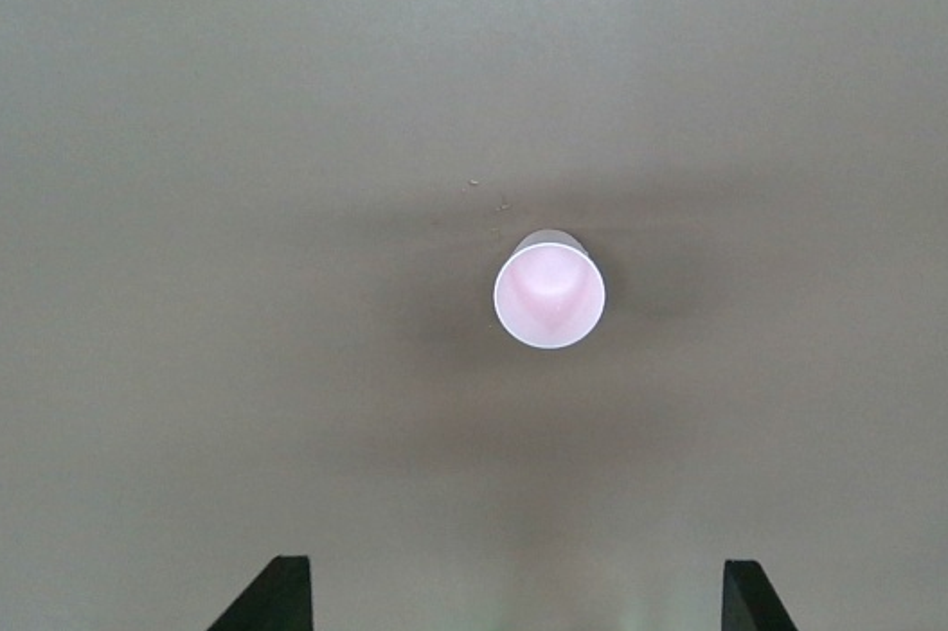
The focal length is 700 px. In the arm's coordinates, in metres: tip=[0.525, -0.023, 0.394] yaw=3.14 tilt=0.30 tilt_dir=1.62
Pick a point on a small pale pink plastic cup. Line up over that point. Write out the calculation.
Small pale pink plastic cup: pixel (549, 286)
Spot straight below the gripper: (541, 196)
Error right in the image: about 0.005 m
Error up in the image: about -0.062 m
Image right, in the arm's axes = (cos(yaw), sin(yaw)) = (cos(3.14), sin(3.14)) = (-1.000, 0.002)
Image up, in the arm's axes = (-sin(yaw), cos(yaw)) = (-0.002, -1.000)
Move = error right * image right + error up * image up = 0.005 * (-1.000, 0.002) + (-0.062) * (-0.002, -1.000) = (-0.005, 0.062) m
Goal = tip + move = (0.525, -0.023) + (-0.005, 0.062) = (0.520, 0.039) m
Distance to move = sqrt((-0.005)^2 + 0.062^2) = 0.062 m
Lined up before moving (within 0.02 m)? 0.062 >= 0.02, so no
